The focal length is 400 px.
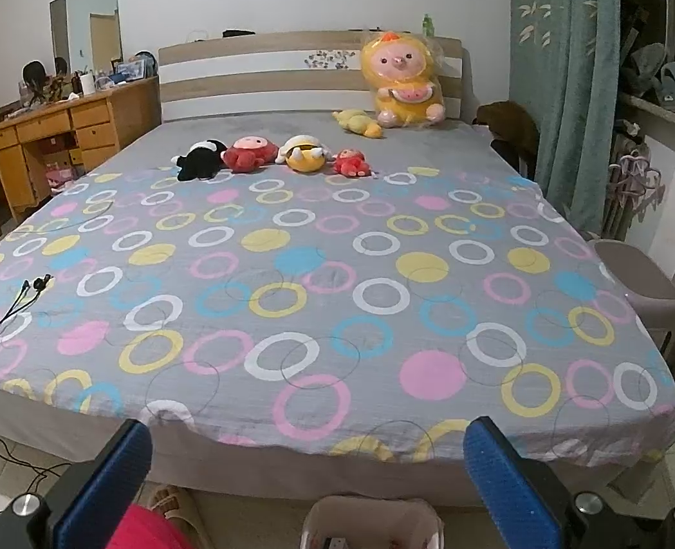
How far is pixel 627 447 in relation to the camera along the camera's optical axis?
0.47 m

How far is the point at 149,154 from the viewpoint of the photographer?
1.61 m

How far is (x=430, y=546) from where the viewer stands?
54.0 centimetres

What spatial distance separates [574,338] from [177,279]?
30.68 inches

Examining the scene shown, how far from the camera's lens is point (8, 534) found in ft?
0.15

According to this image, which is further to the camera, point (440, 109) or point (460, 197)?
point (440, 109)

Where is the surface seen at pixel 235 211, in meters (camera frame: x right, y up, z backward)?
(-0.274, 0.173, -1.036)

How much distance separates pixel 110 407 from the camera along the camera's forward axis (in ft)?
1.62

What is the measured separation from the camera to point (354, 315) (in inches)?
26.60

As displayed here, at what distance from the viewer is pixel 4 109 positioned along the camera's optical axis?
6.938 feet

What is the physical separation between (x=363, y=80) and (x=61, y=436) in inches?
83.86

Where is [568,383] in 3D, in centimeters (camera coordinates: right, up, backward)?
(36.9, -16.2, -53.2)

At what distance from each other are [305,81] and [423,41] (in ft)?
2.28

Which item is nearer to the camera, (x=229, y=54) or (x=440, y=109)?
(x=440, y=109)

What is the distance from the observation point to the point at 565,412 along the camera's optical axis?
0.49 metres

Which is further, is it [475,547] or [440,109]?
[440,109]

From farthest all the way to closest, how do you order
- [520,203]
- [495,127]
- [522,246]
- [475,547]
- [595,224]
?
[495,127] → [595,224] → [520,203] → [522,246] → [475,547]

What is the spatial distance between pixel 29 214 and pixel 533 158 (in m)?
3.08

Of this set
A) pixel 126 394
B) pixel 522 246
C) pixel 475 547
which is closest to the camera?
pixel 126 394

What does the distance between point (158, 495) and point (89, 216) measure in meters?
0.85

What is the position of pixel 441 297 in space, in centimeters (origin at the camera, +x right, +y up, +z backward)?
(19.5, -4.0, -72.2)

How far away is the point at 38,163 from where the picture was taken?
2005 millimetres

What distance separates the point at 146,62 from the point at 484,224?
86.21 inches
